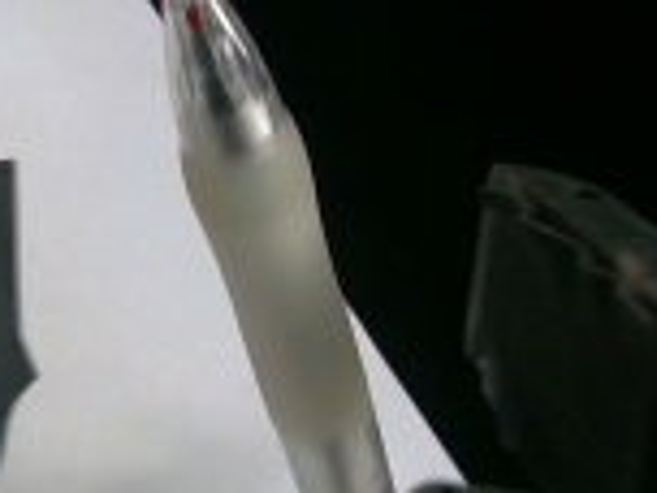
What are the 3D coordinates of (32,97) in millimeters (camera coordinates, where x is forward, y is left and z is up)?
(392, 129, 65)

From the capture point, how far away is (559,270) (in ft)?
0.305

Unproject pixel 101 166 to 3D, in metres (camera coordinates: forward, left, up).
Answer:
(0.408, 0.101, 0.036)

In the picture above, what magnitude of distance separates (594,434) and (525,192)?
1.01 inches

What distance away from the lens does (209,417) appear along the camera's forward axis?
360 mm

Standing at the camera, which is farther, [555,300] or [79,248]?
[79,248]

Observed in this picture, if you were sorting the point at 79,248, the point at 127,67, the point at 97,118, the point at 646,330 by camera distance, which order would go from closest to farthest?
the point at 646,330
the point at 79,248
the point at 97,118
the point at 127,67

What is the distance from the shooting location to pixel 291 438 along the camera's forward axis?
106 mm

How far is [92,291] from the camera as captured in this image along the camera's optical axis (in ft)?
1.124

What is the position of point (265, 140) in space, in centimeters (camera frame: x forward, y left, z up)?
(8.3, 0.6, 0.9)

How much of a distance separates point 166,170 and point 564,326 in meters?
0.386

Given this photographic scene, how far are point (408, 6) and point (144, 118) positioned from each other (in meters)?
0.754

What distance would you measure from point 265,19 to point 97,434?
1000mm

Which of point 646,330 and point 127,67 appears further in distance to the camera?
point 127,67

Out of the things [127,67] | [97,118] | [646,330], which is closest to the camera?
[646,330]

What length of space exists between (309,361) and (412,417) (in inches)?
17.53

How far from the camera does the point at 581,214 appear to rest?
9.7cm

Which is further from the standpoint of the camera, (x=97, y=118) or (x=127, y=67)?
(x=127, y=67)

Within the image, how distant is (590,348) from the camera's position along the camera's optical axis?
8.9 cm

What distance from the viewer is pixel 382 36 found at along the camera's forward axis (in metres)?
1.182

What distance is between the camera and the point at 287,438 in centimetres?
10.7

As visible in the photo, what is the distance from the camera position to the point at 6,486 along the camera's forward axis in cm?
25.0
